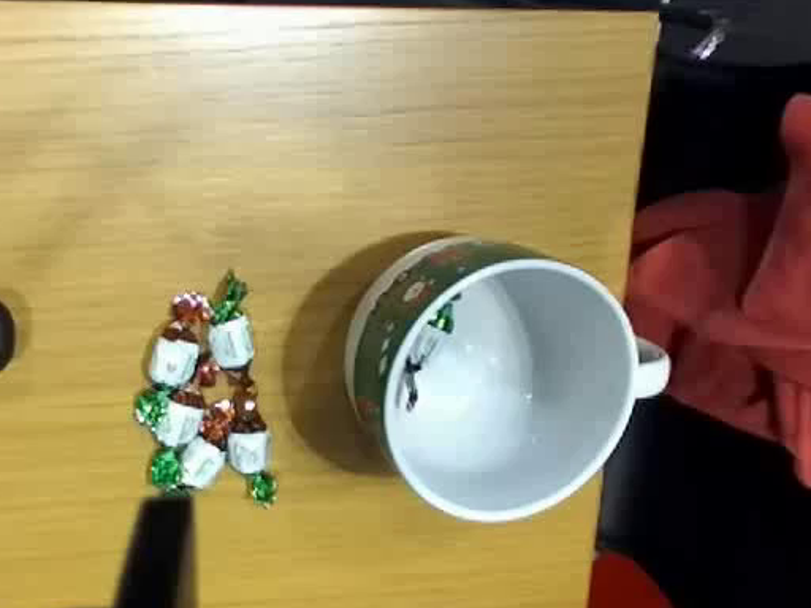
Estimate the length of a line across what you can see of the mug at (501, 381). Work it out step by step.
Real size ≈ 13.4 cm
Edge pixels: (389, 269), (593, 473)
Size in the image = sqrt((593 - 389)^2 + (473 - 269)^2) = 288 px
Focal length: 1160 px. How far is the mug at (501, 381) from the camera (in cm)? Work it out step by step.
Distance = focal length * real size / size in the image = 1160 * 13.4 / 288 = 54.0 cm
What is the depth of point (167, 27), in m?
0.494
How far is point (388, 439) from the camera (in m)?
0.492
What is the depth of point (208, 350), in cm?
54.4
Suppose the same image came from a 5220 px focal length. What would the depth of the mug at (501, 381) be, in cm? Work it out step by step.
Distance = focal length * real size / size in the image = 5220 * 13.4 / 288 = 242.9 cm
